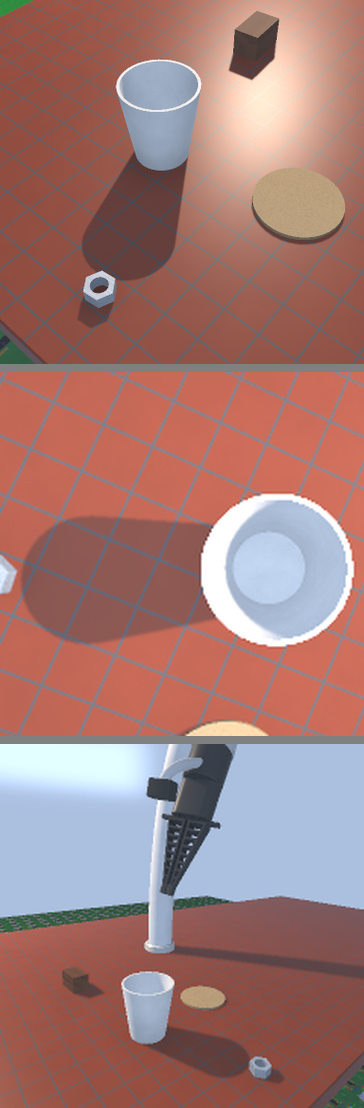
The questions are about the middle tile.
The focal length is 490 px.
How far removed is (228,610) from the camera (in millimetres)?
281

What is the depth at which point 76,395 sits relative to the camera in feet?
1.224

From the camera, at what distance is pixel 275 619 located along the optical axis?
305 mm

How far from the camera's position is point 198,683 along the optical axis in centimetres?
35.7
